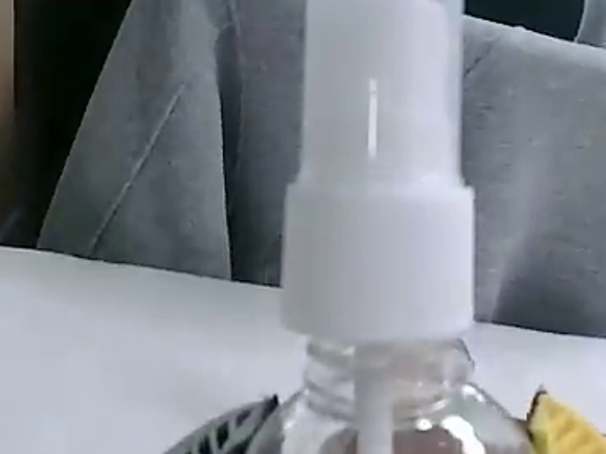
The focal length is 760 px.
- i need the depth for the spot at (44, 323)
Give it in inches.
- Around 17.6 in.
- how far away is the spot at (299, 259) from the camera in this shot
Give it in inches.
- Around 4.7 in.
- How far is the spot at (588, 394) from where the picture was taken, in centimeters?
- Around 45.7 cm.
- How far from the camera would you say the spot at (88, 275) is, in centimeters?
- Around 49.6 cm.
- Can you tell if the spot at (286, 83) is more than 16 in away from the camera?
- Yes.
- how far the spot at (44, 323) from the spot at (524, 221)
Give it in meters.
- Around 0.325 m.
